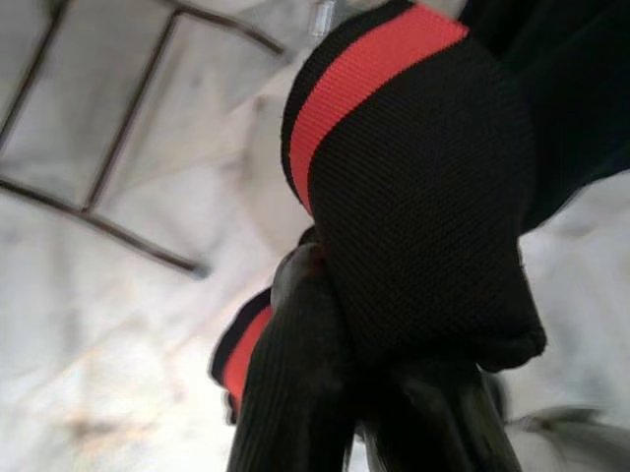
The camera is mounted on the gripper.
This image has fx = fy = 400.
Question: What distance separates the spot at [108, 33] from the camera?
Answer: Roughly 90.7 cm.

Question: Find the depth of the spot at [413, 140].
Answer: Roughly 6.4 cm.

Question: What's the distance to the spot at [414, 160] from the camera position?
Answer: Roughly 6.3 cm.

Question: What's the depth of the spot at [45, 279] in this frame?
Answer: Roughly 82.6 cm.

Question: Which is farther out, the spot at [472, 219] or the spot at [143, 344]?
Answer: The spot at [143, 344].

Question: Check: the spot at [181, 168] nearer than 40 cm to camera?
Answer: No.

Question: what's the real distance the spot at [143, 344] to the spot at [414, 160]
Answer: Roughly 80.1 cm.

